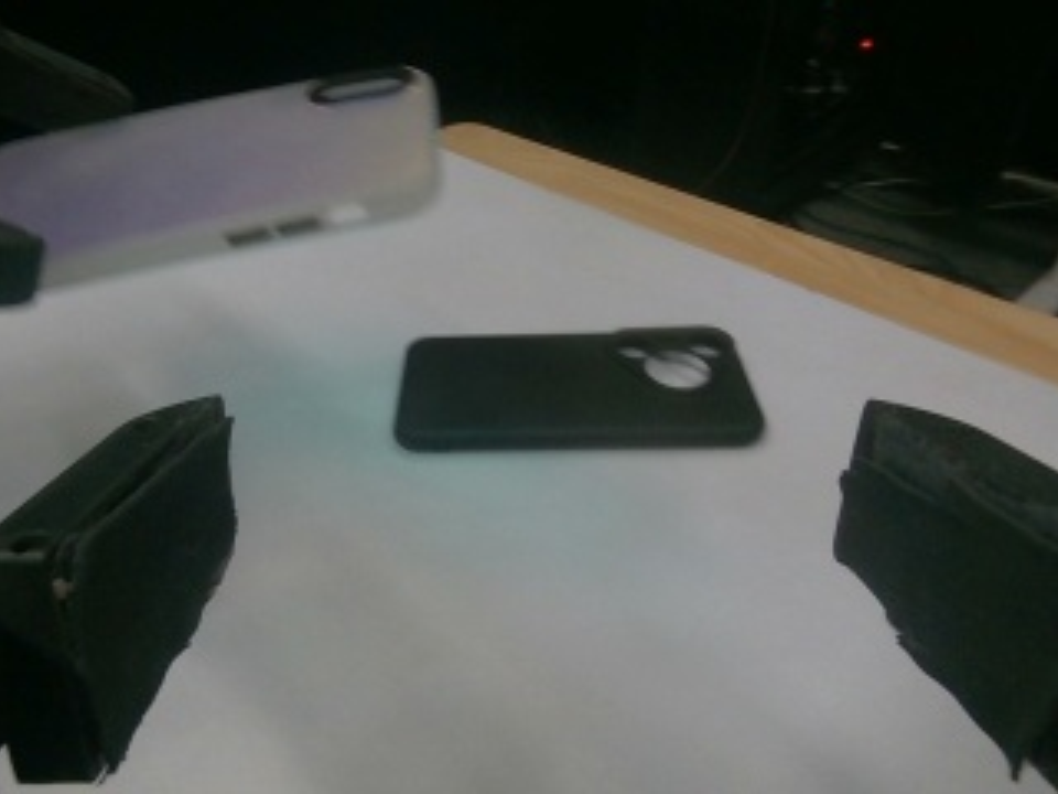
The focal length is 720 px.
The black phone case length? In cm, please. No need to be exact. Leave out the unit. 16
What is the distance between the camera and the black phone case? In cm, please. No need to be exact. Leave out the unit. 33
